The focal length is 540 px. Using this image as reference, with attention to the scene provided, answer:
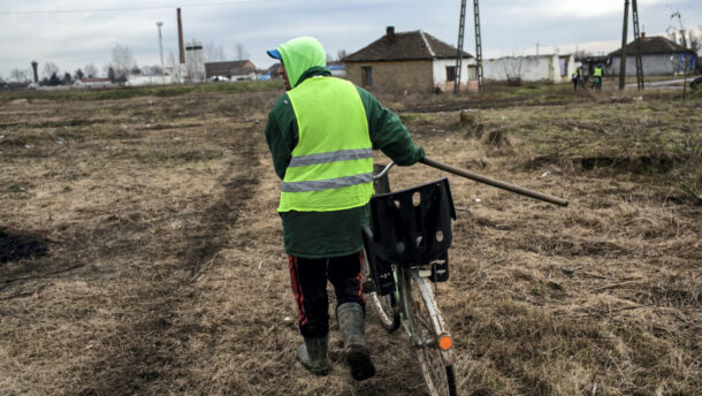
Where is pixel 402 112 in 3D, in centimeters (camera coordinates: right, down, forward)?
(198, -331, 2078)

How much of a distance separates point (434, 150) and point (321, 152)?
8.52m

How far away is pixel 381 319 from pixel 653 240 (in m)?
2.84

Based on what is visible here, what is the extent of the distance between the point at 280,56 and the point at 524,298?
2.47 m

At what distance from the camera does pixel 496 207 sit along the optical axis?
20.8 ft

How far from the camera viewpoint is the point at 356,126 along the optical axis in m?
2.66

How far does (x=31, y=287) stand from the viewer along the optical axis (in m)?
4.61

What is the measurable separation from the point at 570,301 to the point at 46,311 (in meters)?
3.88

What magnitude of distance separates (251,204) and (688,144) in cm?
602

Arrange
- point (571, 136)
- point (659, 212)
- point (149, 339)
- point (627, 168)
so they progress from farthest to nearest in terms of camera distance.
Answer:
point (571, 136) > point (627, 168) > point (659, 212) > point (149, 339)

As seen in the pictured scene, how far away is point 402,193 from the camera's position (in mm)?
2273

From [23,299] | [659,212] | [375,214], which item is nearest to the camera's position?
[375,214]

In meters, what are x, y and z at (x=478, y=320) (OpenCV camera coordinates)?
(0.86, 0.83, 3.63)

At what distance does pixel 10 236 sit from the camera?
19.5 ft

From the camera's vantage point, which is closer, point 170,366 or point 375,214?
point 375,214

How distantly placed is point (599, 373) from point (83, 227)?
18.7 ft

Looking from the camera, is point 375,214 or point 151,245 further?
point 151,245

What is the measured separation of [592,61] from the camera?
4297 cm

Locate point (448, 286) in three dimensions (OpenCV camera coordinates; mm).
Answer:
(765, 692, 4234)

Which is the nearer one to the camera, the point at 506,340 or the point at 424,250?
the point at 424,250

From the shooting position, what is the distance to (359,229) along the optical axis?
276 cm

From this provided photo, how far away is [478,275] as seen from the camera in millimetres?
4395

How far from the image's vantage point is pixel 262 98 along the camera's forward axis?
30250 millimetres
